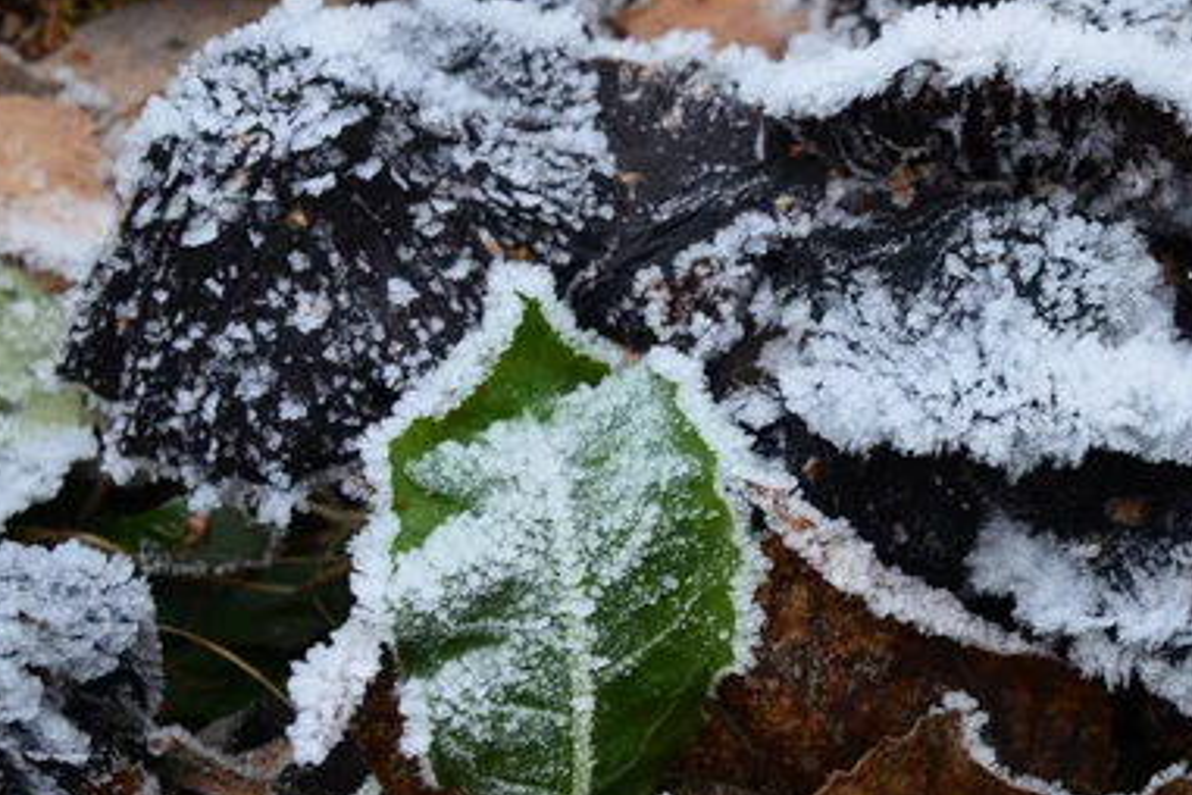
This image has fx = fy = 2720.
Along the camera's viewing axis, the rust-colored leaf at [871, 702] is 0.226 meters out.
